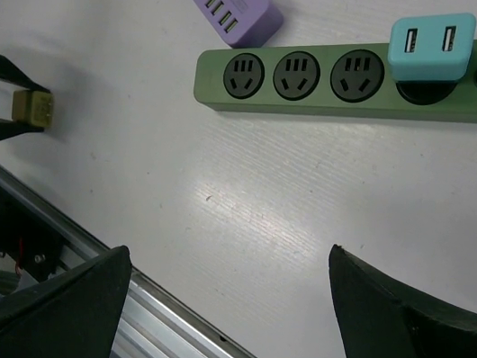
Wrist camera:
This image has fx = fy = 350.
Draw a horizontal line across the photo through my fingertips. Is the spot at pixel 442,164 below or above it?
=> above
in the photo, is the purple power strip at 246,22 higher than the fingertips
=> yes
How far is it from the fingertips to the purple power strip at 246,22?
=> 21.8cm
